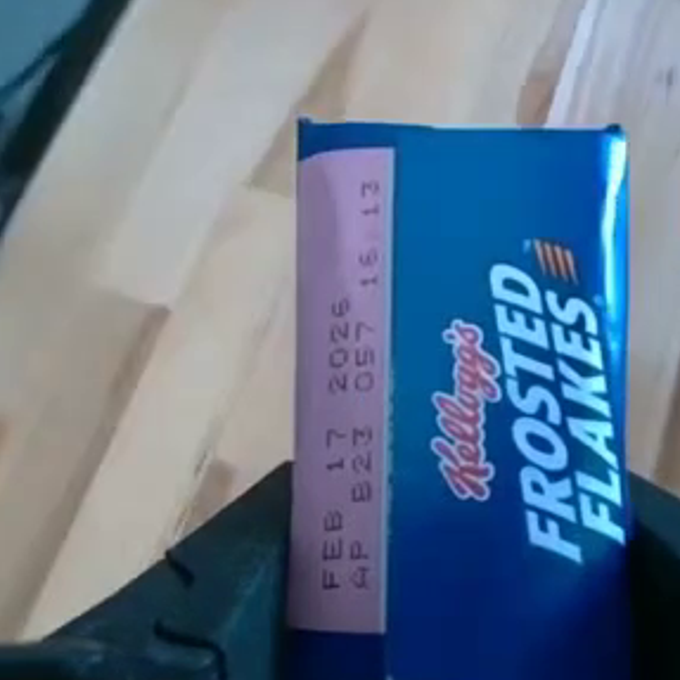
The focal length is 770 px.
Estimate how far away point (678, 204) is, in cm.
35.7
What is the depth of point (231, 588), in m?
0.067
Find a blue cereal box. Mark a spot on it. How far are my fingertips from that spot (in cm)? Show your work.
Where the fingertips would meet: pixel (451, 492), depth ≈ 10.9 cm
Blue cereal box: pixel (460, 411), depth ≈ 8.4 cm
Ahead = object depth − fingertip depth = 8.4 − 10.9 = -2.5 cm
Right of the fingertips ≈ -0.1 cm
Down from the fingertips ≈ -1.3 cm
Distance = √(ahead² + right² + down²) = √((-2.5)² + (-0.1)² + (-1.3)²) = 2.8 cm
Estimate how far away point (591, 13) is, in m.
0.393
